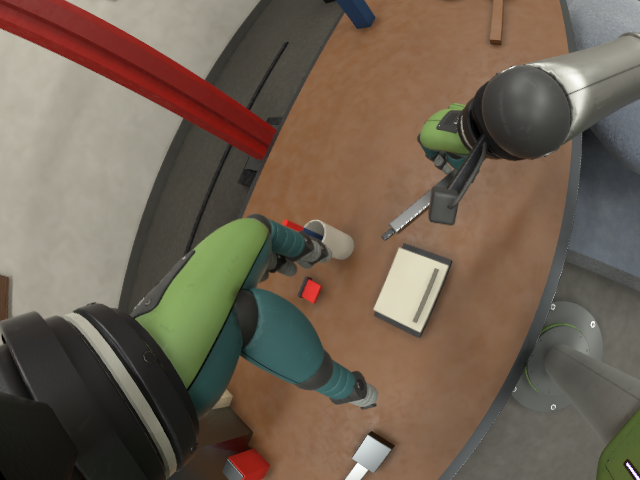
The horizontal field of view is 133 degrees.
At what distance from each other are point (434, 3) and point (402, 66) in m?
0.388

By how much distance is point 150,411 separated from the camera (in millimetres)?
47

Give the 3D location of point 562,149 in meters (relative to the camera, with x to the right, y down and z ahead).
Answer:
(0.550, -0.205, 0.432)

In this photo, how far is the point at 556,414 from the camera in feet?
2.591

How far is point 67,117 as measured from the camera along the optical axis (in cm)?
237.5

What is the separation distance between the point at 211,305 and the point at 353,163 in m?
0.731

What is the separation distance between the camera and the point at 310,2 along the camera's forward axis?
2951 millimetres

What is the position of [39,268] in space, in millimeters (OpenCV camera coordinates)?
(-4137, 420, 2557)

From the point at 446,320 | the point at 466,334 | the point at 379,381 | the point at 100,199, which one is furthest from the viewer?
the point at 100,199

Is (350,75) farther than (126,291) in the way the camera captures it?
No

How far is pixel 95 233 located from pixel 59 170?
3.677ft

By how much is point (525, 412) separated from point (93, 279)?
5.191 meters

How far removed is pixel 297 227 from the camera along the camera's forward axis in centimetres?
56.2

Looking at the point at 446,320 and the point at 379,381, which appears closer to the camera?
the point at 446,320

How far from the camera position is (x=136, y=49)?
1021mm

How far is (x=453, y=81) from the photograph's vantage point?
2.057 feet

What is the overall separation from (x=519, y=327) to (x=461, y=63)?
2.350 ft

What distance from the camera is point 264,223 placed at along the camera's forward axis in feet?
0.463

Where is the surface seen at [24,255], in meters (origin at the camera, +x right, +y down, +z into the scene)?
(-4.248, 0.223, 2.328)

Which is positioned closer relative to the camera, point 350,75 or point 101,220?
point 350,75

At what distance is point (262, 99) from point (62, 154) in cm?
293.7

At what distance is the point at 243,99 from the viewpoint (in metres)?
3.040

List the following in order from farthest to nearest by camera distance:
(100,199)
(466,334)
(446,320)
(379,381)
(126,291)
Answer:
(126,291), (100,199), (379,381), (446,320), (466,334)
